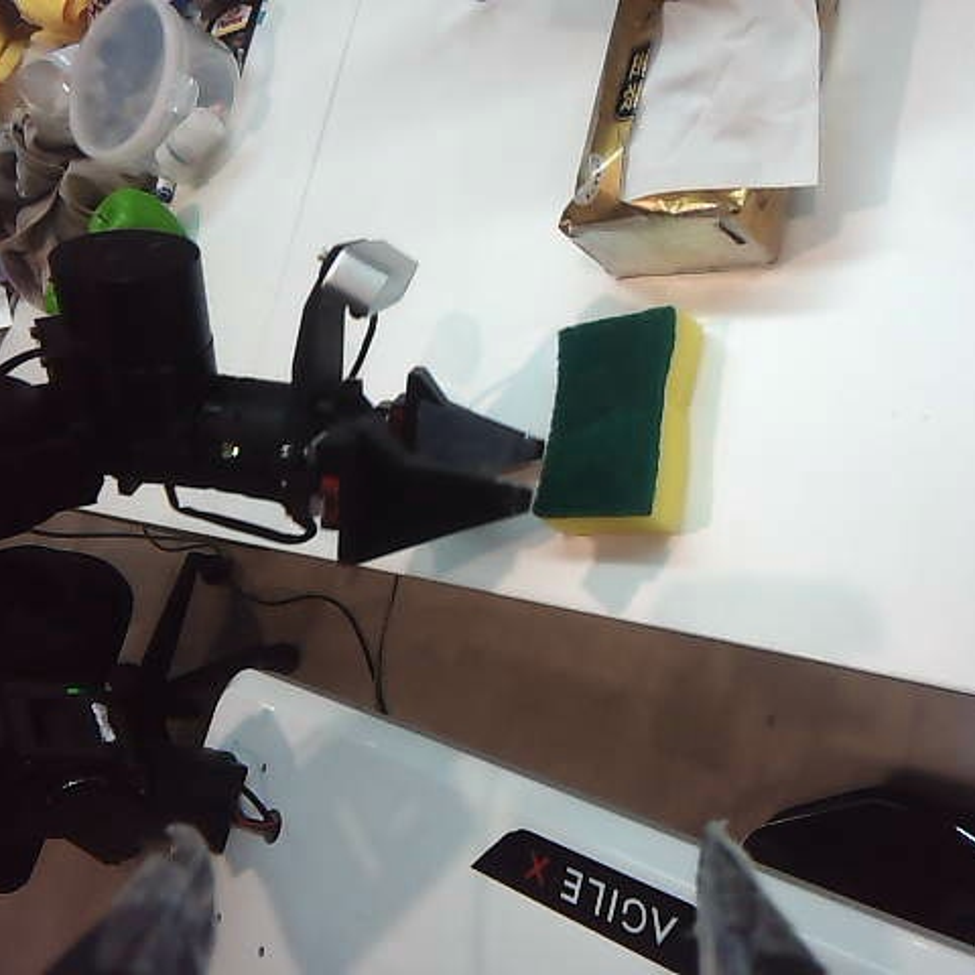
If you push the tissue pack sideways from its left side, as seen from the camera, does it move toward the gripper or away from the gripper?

Away from the gripper.

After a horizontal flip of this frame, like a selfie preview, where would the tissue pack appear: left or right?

Left.

